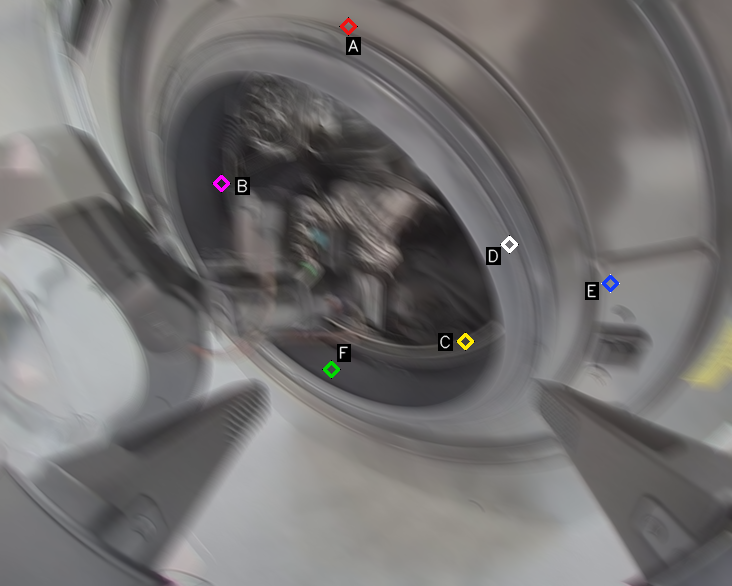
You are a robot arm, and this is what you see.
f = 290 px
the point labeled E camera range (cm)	9
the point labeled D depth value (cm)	10
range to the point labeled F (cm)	32
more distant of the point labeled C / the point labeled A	point labeled C
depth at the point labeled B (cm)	26
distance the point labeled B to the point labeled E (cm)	31
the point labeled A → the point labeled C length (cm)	26
